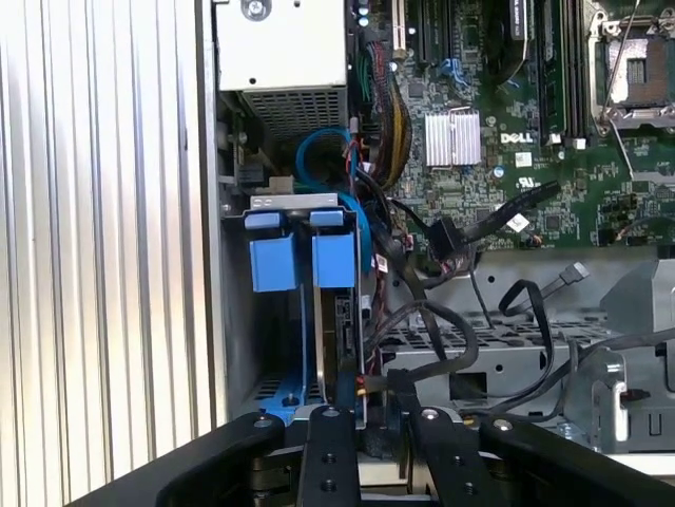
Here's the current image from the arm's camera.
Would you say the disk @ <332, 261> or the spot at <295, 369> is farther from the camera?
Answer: The spot at <295, 369>, by depth.
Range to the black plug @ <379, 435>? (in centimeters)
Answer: 22.1 cm, roughly.
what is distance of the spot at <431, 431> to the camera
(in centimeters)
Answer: It's about 10.5 cm away.
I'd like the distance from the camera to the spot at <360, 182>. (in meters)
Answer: The camera is 0.268 m from the spot at <360, 182>.
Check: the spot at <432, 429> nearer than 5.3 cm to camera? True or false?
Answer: False
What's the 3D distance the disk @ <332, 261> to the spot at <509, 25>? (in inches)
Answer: Roughly 8.1 in.
